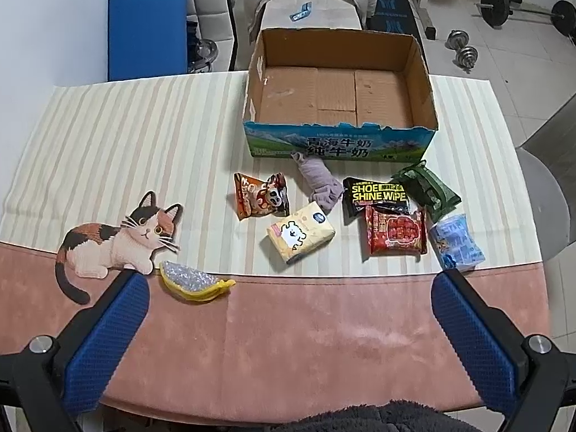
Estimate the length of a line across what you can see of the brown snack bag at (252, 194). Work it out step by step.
Real size ≈ 8.6 cm
Edge pixels: (235, 196), (286, 193)
Size in the image = √((286 - 235)² + (196 - 193)²) = 51 px
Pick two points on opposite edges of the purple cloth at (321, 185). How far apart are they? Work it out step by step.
Real size ≈ 11.8 cm
Edge pixels: (293, 153), (337, 203)
Size in the image = √((337 - 293)² + (203 - 153)²) = 67 px
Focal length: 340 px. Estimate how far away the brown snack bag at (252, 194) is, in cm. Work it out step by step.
Depth = focal length × real size / size in the image = 340 × 8.6 / 51 = 57.3 cm
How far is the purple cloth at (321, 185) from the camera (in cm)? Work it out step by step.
Depth = focal length × real size / size in the image = 340 × 11.8 / 67 = 59.9 cm
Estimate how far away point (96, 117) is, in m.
0.712
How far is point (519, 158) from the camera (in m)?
0.937
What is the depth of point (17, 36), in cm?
58.4
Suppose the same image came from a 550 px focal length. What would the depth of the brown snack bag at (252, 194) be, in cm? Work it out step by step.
Depth = focal length × real size / size in the image = 550 × 8.6 / 51 = 92.7 cm
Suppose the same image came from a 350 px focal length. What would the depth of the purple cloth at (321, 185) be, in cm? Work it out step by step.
Depth = focal length × real size / size in the image = 350 × 11.8 / 67 = 61.6 cm
